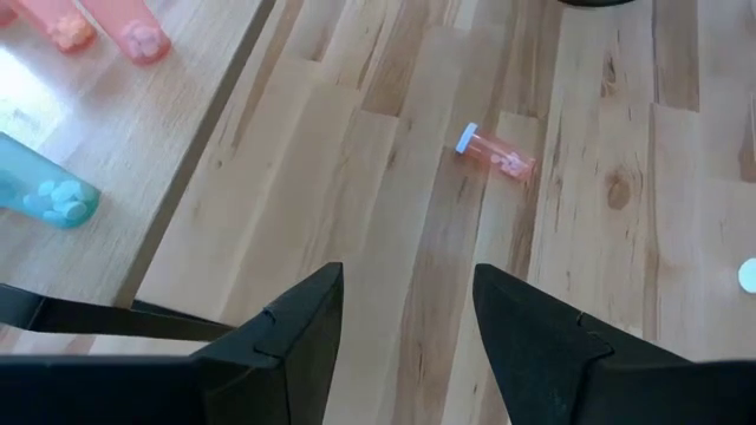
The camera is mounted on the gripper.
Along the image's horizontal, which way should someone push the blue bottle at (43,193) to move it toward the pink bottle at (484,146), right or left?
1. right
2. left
1.
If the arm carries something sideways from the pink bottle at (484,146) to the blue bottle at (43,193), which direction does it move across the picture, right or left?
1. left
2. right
1.
